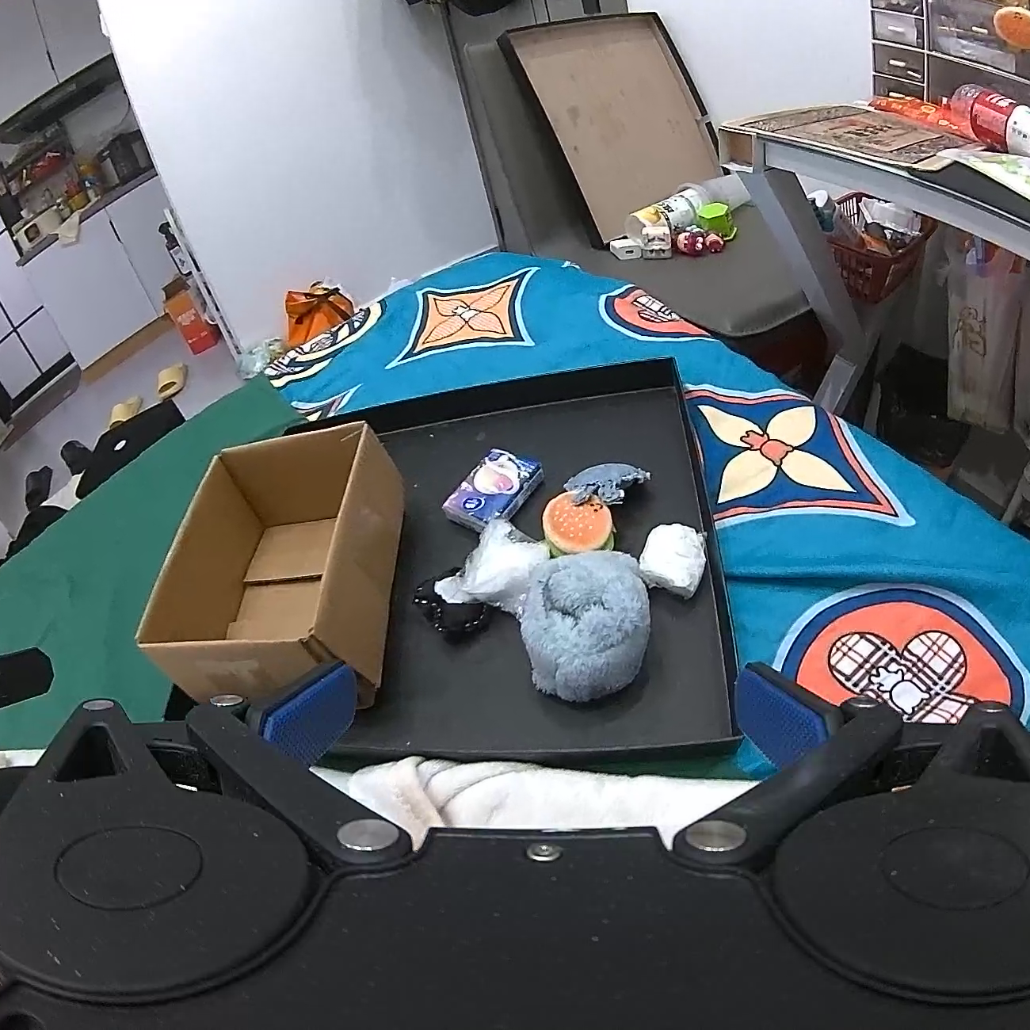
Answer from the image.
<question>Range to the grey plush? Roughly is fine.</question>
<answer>0.34 meters.</answer>
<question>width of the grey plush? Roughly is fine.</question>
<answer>0.07 meters.</answer>
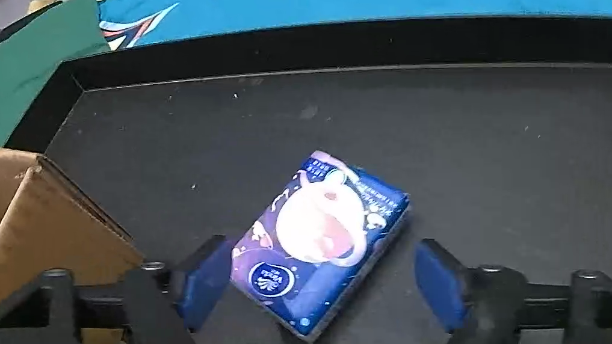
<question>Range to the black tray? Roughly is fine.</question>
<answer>0.20 meters.</answer>
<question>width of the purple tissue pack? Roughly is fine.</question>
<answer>0.07 meters.</answer>
